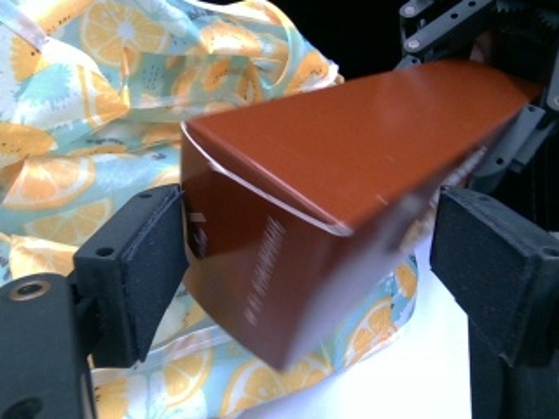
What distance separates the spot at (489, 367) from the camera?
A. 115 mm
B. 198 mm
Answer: B. 198 mm
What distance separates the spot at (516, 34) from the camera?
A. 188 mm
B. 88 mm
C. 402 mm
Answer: A. 188 mm
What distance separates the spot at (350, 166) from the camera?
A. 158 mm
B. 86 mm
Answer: B. 86 mm
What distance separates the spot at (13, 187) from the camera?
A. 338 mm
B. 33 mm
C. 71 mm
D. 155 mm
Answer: D. 155 mm
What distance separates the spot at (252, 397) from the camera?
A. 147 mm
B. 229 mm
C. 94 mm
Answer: A. 147 mm
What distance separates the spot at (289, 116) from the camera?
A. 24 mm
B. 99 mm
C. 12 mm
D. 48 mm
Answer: B. 99 mm
